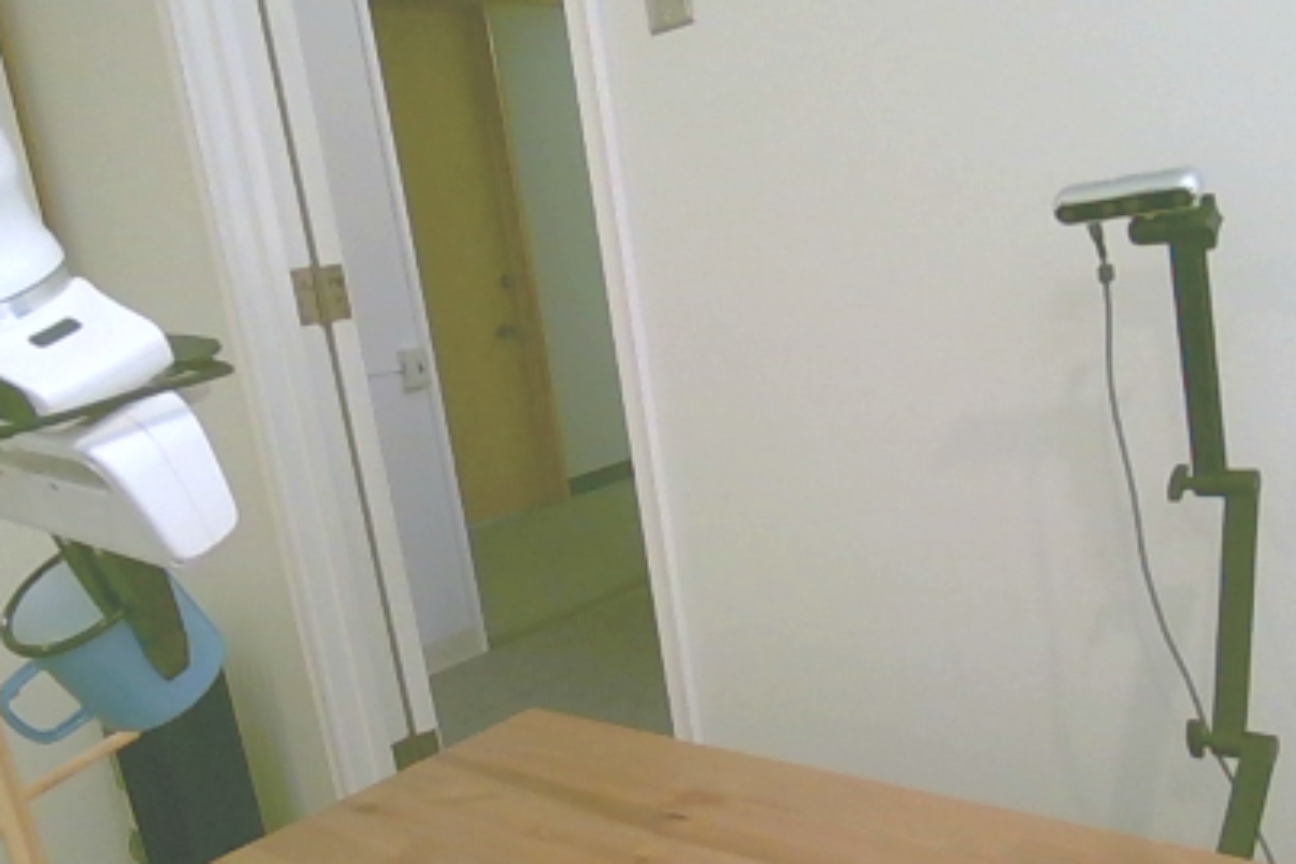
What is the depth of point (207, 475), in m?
0.574
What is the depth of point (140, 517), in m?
0.567
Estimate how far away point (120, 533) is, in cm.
58.7
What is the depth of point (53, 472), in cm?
58.9
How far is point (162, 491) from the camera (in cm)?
55.7
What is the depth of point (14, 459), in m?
0.605
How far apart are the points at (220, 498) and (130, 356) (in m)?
0.073
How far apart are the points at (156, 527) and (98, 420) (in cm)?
5.1
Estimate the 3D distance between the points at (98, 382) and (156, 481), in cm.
4.8
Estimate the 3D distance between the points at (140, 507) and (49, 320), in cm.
8.9
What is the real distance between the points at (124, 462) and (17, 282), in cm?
8.9
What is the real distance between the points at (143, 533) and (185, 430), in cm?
5.2
